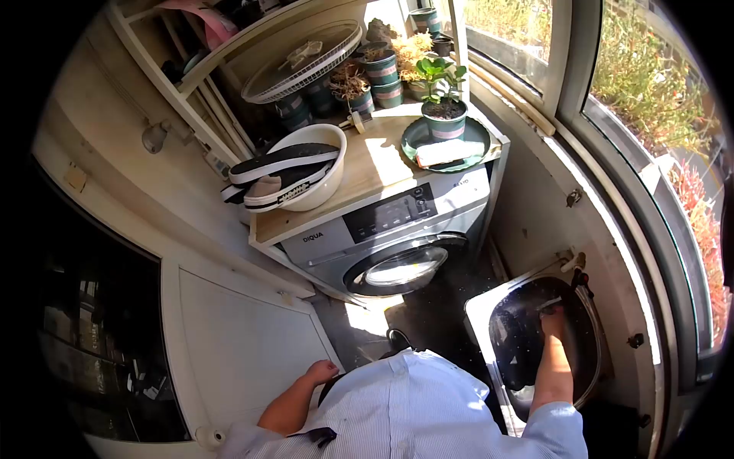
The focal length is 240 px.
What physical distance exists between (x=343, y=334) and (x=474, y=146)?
127.2cm

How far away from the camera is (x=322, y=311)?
56.73 inches

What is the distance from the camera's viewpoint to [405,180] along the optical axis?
51.4 cm

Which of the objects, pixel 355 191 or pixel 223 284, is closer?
pixel 355 191

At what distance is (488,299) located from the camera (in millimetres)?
579

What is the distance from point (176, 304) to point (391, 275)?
2.747 feet

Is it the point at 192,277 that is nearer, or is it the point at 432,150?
the point at 432,150

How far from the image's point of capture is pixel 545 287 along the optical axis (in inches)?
22.41

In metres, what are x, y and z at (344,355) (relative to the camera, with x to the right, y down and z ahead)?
(-0.217, 0.722, 1.262)

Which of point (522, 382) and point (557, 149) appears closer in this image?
point (557, 149)

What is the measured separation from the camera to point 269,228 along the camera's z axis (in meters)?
0.542

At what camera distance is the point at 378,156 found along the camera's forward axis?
0.554 meters

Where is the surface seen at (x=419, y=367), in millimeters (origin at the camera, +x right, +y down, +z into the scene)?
(65, 225, 349)

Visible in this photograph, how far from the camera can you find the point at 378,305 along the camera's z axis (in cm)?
134.8

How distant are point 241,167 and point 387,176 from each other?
31.6 centimetres

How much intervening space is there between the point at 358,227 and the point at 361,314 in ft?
3.102

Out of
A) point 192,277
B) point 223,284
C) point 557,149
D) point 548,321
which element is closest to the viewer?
point 557,149

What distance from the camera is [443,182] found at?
0.566 meters

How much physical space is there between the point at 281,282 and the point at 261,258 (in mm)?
188

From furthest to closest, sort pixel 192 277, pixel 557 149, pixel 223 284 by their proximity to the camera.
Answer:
pixel 223 284
pixel 192 277
pixel 557 149

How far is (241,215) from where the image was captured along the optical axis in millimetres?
875

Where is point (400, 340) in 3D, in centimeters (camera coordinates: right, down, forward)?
(11.0, 59.5, 122.4)

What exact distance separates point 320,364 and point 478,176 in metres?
0.671
